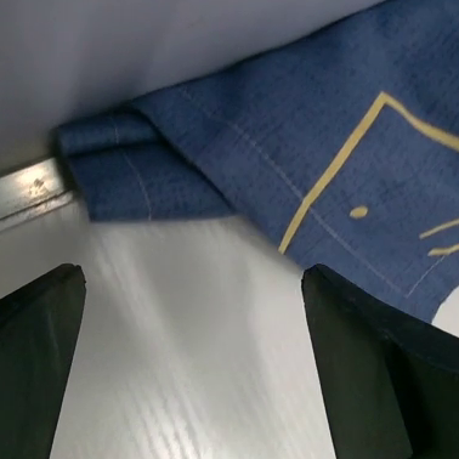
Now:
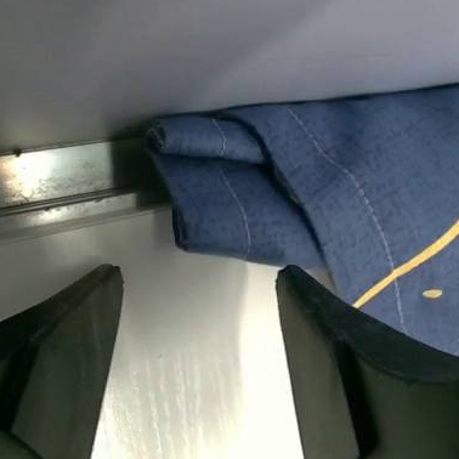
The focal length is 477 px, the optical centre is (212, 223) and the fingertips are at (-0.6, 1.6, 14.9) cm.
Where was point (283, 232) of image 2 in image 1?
[180, 187]
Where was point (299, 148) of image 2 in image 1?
[186, 117]
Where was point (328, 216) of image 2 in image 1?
[218, 165]
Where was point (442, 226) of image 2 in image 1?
[335, 145]
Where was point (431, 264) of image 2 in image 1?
[337, 183]
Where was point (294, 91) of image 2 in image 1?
[179, 71]
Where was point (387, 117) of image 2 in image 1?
[270, 66]
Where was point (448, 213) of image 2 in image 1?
[339, 132]
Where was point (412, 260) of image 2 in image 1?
[316, 184]
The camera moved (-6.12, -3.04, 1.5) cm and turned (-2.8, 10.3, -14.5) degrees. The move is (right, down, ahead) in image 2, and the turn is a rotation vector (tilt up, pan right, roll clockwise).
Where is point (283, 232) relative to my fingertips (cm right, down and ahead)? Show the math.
In image 1: (180, 187)
Lens distortion: small
With the camera's turn undone = (180, 187) rotated by (2.8, -10.3, 14.5) degrees = (106, 144)
Shift in x = 106 - 283 = -177 px
Pixels from centre = 106 - 212 = -106 px
Depth = (focal length * move right - pixels from centre * move ahead) / shift = (477 * (-6.12) - (-106) * 1.5) / (-177) = (-2919.24 - (-159)) / (-177) = -2760.24 / (-177) = 15.6 cm
Right of the camera = (x - centre x) * depth / focal length = (283 - 212) * 15.6 / 477 = 2.3 cm
Down from the camera = (y - centre y) * depth / focal length = (232 - 223) * 15.6 / 477 = 0.3 cm
Offset = (right, down, depth) - fingertips = (2.3, 0.3, 15.6) - (-0.6, 1.6, 14.9) = (2.9, -1.3, 0.7) cm
Would the fingertips close on that exact spot? maybe
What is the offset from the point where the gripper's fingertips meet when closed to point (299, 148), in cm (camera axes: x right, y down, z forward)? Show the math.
In image 1: (186, 117)
Lens distortion: small
With the camera's turn undone = (186, 117) rotated by (2.8, -10.3, 14.5) degrees = (130, 76)
Shift in x = 130 - 299 = -169 px
Pixels from centre = 130 - 212 = -82 px
Depth = (focal length * move right - pixels from centre * move ahead) / shift = (477 * (-6.12) - (-82) * 1.5) / (-169) = (-2919.24 - (-123)) / (-169) = -2796.24 / (-169) = 16.5 cm
Right of the camera = (x - centre x) * depth / focal length = (299 - 212) * 16.5 / 477 = 3.0 cm
Down from the camera = (y - centre y) * depth / focal length = (148 - 223) * 16.5 / 477 = -2.6 cm
Offset = (right, down, depth) - fingertips = (3.0, -2.6, 16.5) - (-0.6, 1.6, 14.9) = (3.6, -4.2, 1.6) cm
Would the fingertips close on that exact spot? no
